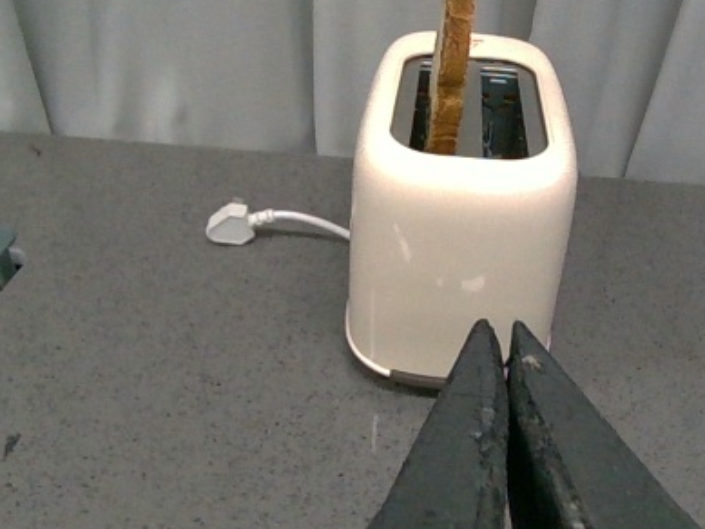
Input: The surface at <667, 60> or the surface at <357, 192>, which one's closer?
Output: The surface at <357, 192>.
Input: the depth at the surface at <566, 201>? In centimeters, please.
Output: 38.7 centimeters.
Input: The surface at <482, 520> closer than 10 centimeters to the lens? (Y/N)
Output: Y.
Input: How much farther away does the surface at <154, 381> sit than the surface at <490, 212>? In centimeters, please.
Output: 10.5 centimeters.
